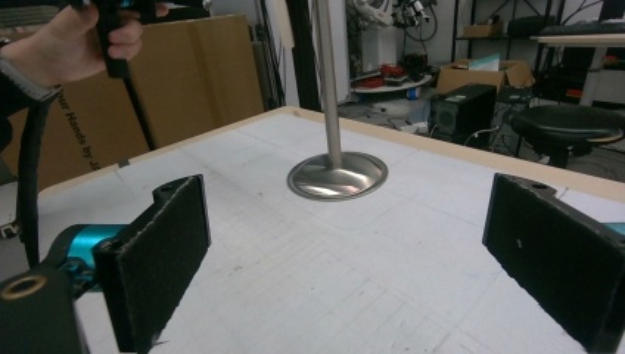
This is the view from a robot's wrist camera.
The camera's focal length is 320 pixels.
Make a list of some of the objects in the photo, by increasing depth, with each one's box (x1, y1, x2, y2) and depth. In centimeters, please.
1. wristwatch: [0, 37, 60, 102]; 35.1 cm
2. metal stand: [287, 0, 388, 201]; 45.8 cm
3. black stool: [511, 105, 625, 168]; 100.0 cm
4. large cardboard box: [1, 72, 149, 189]; 172.1 cm
5. large cardboard box: [130, 15, 264, 148]; 188.7 cm
6. large cardboard box: [436, 59, 534, 94]; 259.4 cm

